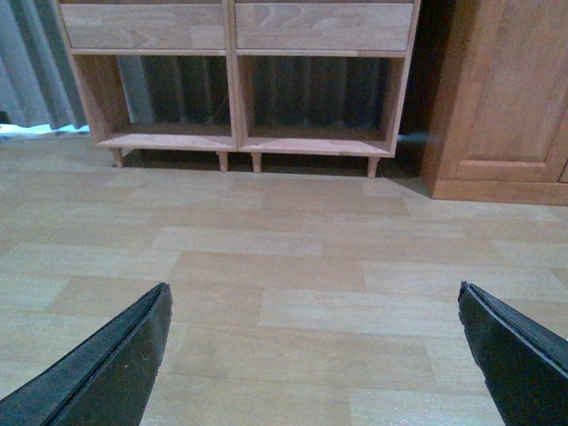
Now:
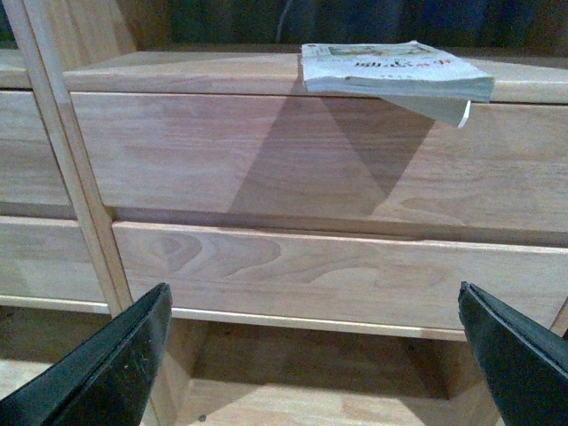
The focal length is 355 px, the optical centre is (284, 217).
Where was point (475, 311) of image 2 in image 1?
on the gripper
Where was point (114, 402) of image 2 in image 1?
on the gripper
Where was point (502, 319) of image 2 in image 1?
on the gripper
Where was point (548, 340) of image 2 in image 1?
on the gripper
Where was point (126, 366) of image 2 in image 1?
on the gripper
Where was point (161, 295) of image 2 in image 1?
on the gripper
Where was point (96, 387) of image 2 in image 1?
on the gripper
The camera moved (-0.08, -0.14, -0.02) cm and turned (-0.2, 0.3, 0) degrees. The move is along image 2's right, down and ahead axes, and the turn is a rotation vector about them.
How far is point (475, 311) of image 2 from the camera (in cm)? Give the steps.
Same point in image 1: it moves with the camera, so can't triangulate
Depth ≈ 9.3 cm
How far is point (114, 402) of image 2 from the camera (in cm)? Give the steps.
Same point in image 1: it moves with the camera, so can't triangulate
Depth ≈ 7.3 cm
